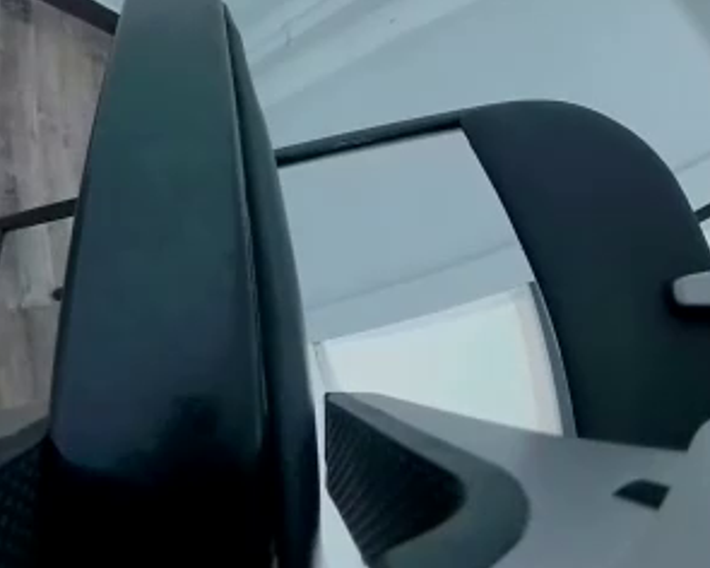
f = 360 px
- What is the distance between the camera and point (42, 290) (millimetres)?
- 527 mm.
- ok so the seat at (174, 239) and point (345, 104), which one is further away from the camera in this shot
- Point (345, 104).
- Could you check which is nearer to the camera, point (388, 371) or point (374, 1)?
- Point (374, 1).
